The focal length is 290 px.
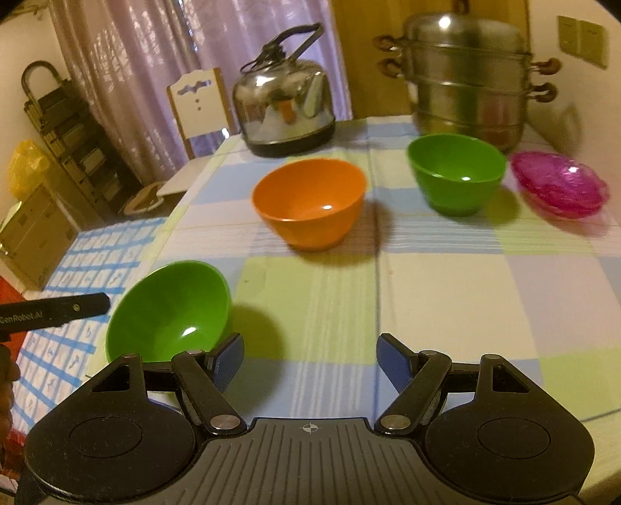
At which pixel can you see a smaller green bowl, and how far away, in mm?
[456,173], 406 mm

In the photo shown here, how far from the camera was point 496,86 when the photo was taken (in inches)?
13.53

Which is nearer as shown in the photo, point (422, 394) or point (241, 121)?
point (422, 394)

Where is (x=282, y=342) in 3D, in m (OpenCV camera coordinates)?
(-0.028, 0.081, 0.301)

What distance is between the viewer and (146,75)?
1.30 metres

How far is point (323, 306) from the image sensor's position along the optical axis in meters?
0.32

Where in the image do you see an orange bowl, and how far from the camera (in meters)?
(308, 204), 0.428 meters

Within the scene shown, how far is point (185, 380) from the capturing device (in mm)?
72

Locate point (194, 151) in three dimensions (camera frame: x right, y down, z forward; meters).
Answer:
(-0.746, -0.750, 1.683)

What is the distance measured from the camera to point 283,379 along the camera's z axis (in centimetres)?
27.2

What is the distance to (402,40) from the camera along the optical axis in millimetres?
401

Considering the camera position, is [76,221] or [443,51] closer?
[443,51]

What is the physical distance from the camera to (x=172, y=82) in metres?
1.33

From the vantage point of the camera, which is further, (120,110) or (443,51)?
(120,110)

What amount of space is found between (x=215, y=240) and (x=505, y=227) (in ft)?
1.44

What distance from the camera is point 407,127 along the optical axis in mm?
603

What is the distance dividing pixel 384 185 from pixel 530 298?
0.29 metres

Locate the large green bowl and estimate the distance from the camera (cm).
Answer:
(170, 311), 31.5 cm

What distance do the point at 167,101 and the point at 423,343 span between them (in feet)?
6.16

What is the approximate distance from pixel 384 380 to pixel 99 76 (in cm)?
230.9
